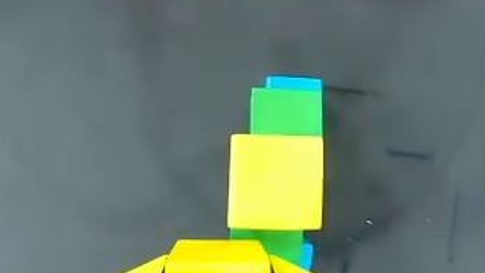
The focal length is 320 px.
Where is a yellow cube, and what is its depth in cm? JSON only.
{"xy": [275, 170], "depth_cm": 10.1}
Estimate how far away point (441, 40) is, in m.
0.196
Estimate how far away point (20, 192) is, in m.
0.193
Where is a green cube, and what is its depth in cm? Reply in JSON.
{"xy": [282, 112], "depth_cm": 13.4}
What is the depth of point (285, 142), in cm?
10.2
